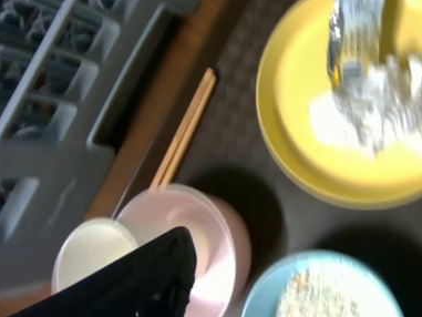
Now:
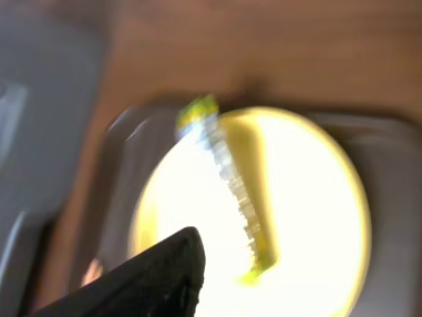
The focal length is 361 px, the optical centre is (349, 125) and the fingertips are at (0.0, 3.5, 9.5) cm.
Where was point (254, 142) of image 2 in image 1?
[402, 4]
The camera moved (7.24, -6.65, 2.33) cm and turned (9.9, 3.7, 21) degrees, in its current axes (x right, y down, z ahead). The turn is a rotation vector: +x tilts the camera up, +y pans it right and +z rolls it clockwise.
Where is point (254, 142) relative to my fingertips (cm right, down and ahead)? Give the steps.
In image 1: (402, 4)
Lens distortion: small
With the camera's turn undone = (402, 4) rotated by (-9.9, -3.7, -21) degrees = (343, 63)
Shift in x = 343 - 254 = 89 px
Pixels from centre = 343 - 349 = -6 px
Depth = (focal length × move right - pixels from centre × move ahead) / shift = (361 × 7.24 - (-6) × 2.33) / 89 = (2613.64 - (-13.98)) / 89 = 2627.62 / 89 = 29.5 cm
Right of the camera = (x - centre x) × depth / focal length = (254 - 349) × 29.5 / 361 = -7.8 cm
Down from the camera = (y - centre y) × depth / focal length = (142 - 125) × 29.5 / 361 = 1.4 cm
From the fingertips = (right, down, depth) - fingertips = (-7.8, 1.4, 29.5) - (0.0, 3.5, 9.5) = (-7.8, -2.1, 20.0) cm
Between the fingers? no
